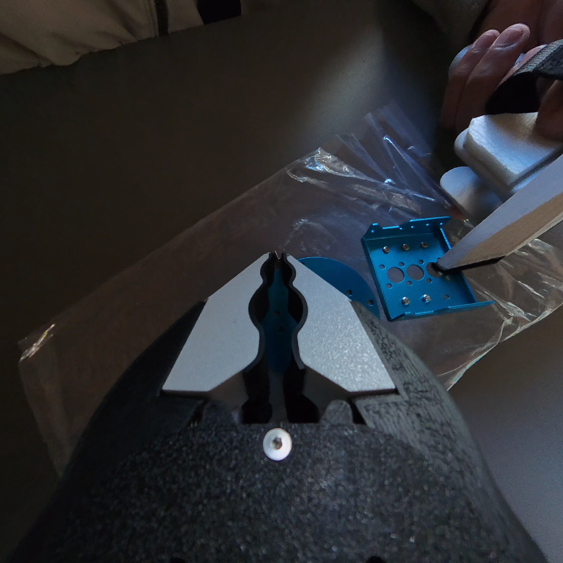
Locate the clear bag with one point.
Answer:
(213, 259)

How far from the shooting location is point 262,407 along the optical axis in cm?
13.7

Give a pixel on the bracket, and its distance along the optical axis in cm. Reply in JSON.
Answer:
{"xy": [405, 268], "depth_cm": 11.7}

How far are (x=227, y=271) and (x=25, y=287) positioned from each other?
0.12m

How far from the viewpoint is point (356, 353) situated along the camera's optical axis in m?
0.07

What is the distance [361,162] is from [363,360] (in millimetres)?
154

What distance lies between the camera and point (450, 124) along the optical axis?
16.7 cm

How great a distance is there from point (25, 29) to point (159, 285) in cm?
17.8

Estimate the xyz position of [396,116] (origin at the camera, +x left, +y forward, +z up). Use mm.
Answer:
(-88, 182, 127)

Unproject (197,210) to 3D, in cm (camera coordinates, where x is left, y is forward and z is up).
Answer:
(5.6, 15.6, 4.7)

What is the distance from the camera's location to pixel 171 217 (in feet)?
0.51

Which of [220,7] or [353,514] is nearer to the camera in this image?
[353,514]

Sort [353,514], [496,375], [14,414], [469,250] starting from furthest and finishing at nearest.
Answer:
[496,375]
[14,414]
[469,250]
[353,514]

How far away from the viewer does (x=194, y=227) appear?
154 millimetres

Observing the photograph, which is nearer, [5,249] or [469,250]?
[469,250]

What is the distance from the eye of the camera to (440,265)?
112 millimetres

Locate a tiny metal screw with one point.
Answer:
(275, 252)

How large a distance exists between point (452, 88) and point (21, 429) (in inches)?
12.71

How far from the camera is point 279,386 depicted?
14.0 centimetres

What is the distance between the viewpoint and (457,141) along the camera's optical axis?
123 millimetres
